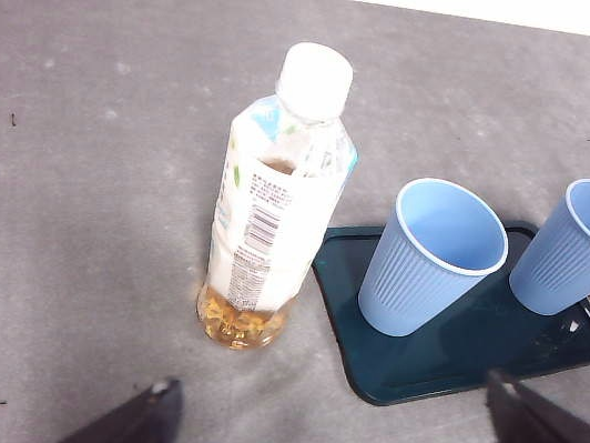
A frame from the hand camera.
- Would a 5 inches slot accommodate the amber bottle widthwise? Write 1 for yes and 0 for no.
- 1
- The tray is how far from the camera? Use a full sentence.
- The tray lies at roughly 16.0 inches from the camera.
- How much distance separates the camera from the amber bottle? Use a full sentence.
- The estimated depth of the amber bottle from the camera is 10.0 inches.
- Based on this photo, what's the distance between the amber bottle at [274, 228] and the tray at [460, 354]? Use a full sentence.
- The vector from the amber bottle to the tray has a length of 8.7 inches.
